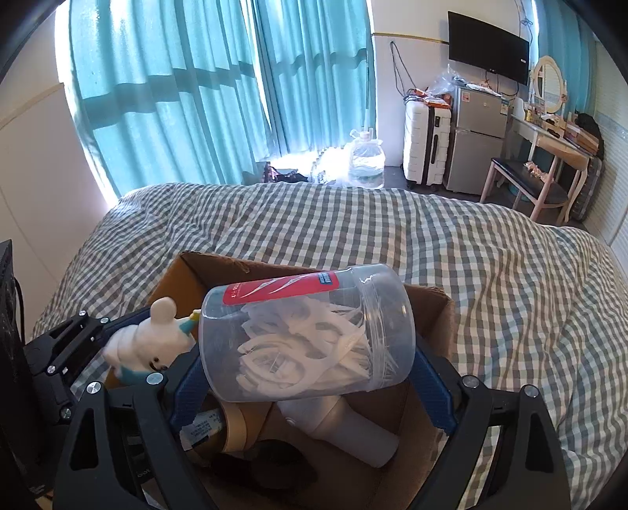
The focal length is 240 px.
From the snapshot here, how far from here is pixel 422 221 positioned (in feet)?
1.047

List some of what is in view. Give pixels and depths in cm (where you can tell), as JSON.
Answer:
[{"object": "rabbit", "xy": [151, 345], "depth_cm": 10.9}, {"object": "checked bedcover", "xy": [491, 267], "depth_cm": 23.4}, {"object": "clear plastic jar", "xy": [310, 337]}, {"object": "tape roll", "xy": [236, 424], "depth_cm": 16.9}, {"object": "grey-white bottle", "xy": [345, 428], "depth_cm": 14.5}]

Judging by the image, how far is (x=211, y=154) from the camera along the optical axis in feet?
4.013

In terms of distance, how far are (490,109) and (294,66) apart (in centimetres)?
151.6

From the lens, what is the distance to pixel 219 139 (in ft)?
4.105

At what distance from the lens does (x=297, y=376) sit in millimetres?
82

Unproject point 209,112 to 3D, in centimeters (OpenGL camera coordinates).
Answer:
(-59.7, 86.7, -110.3)

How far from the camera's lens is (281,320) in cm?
8.9

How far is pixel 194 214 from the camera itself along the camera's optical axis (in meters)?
0.435

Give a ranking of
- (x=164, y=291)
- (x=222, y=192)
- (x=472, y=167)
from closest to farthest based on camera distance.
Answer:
1. (x=164, y=291)
2. (x=222, y=192)
3. (x=472, y=167)

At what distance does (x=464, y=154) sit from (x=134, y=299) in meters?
1.824

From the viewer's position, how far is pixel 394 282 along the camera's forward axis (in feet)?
0.315

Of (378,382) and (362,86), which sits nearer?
(378,382)

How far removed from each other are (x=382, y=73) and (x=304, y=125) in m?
0.825

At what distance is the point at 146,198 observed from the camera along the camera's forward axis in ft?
1.602

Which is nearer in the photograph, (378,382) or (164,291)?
(378,382)

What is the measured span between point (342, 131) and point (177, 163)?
1.434m

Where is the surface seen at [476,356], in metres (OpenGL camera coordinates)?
(0.161, -0.092, -0.187)
